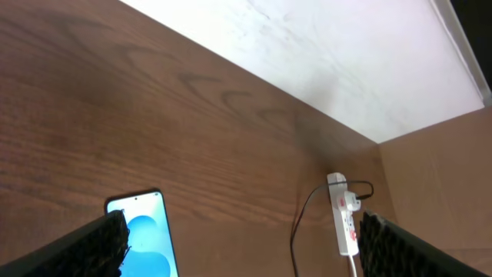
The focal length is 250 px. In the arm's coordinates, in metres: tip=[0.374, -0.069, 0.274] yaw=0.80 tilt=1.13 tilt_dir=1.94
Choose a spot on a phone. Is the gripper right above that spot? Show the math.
Phone: at (149, 261)
Spot straight below the gripper: (83, 258)
Error right in the picture ≈ 0.074 m
Error up in the picture ≈ 0.000 m
Picture right, in the arm's axes = (cos(yaw), sin(yaw)) = (cos(0.80), sin(0.80)) = (0.697, 0.717)
Picture up, in the arm's axes = (-sin(yaw), cos(yaw)) = (-0.717, 0.697)
Move = error right · picture right + error up · picture up = 0.074 · (0.697, 0.717) + 0.000 · (-0.717, 0.697) = (0.052, 0.053) m
Target = tip + move = (0.374, -0.069) + (0.052, 0.053) = (0.426, -0.016) m
Distance to move = √(0.052² + 0.053²) = 0.074 m
Lined up (within 0.02 m)? 0.074 ≥ 0.02, so no
